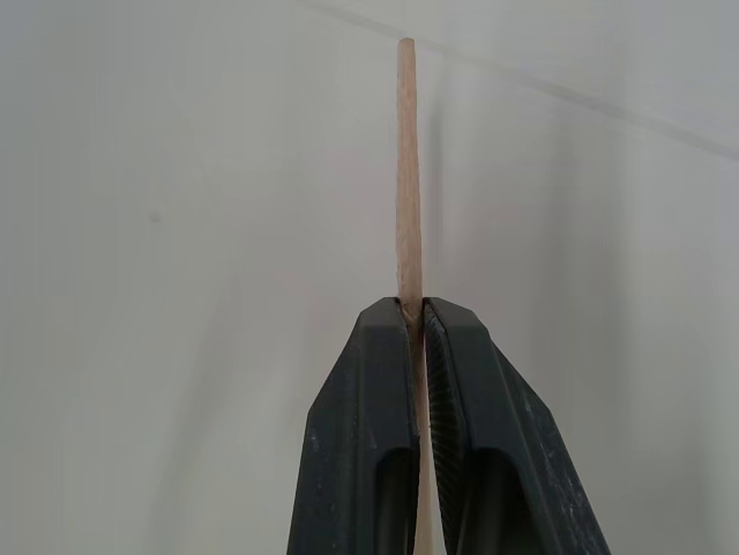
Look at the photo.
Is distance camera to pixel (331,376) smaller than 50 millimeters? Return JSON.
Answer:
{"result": false}
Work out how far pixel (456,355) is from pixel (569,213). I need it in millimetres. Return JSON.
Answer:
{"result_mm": 111}
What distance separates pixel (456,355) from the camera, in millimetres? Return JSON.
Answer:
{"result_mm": 72}
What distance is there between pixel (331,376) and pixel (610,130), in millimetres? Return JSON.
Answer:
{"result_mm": 158}
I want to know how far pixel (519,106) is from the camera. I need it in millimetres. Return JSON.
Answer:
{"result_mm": 173}
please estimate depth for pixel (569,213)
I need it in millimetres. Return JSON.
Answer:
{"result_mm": 161}
